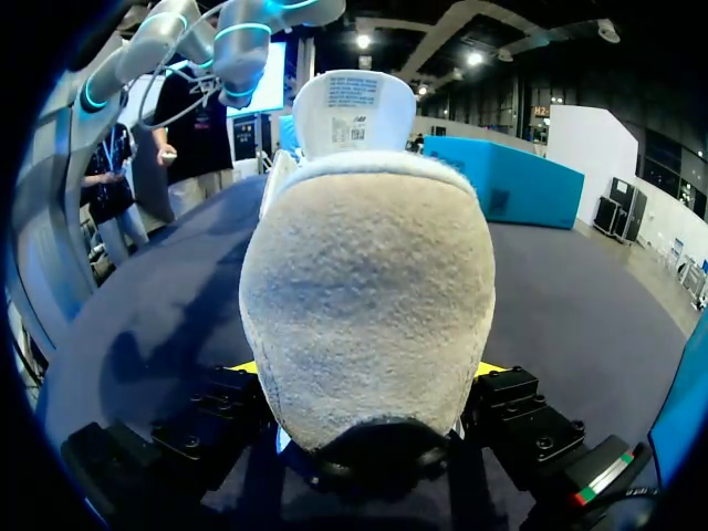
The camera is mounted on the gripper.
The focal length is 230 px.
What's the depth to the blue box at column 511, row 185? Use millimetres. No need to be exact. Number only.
337

